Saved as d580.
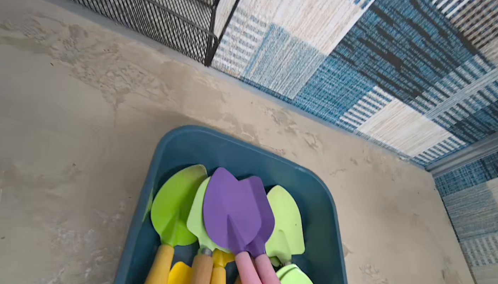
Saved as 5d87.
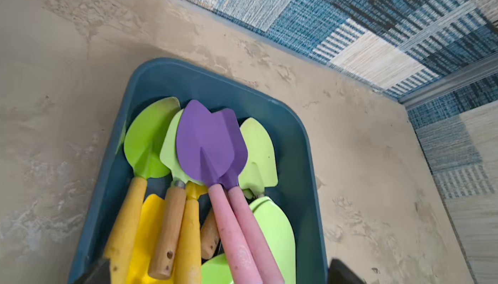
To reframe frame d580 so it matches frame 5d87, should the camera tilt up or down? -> down
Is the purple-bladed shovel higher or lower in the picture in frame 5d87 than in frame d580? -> higher
